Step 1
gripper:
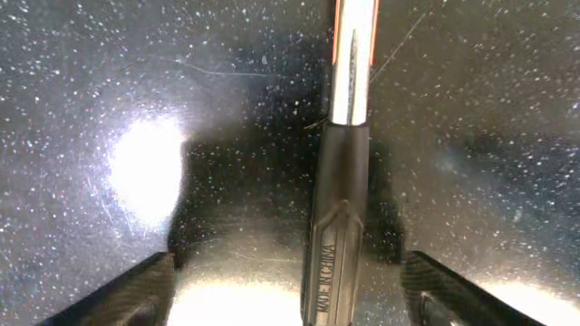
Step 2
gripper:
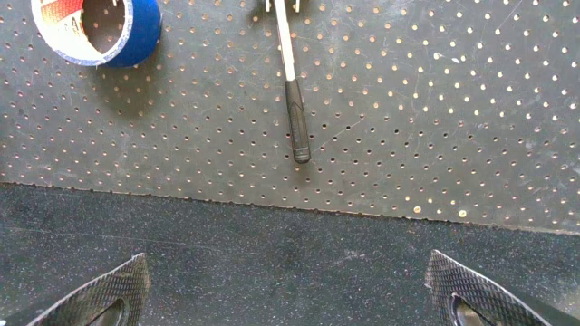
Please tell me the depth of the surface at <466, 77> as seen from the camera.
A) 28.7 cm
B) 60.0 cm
A)
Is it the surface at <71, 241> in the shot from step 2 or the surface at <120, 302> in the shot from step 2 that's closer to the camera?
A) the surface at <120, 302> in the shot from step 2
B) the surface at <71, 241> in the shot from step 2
A)
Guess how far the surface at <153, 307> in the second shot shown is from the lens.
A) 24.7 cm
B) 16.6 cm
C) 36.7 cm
A)
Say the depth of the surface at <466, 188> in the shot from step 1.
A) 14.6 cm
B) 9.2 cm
B)
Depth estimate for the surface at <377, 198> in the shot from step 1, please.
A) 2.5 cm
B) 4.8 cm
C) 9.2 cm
C)
